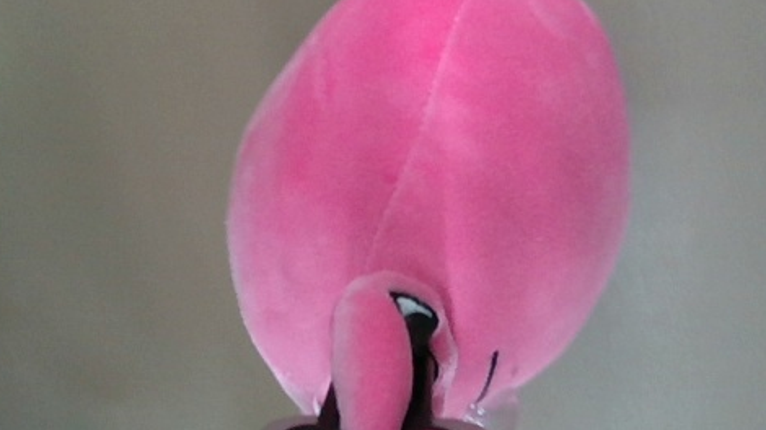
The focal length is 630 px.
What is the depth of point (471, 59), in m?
0.17
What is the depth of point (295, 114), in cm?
18.4
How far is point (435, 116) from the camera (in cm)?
16.8
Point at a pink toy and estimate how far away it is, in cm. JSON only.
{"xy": [435, 152], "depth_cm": 16.5}
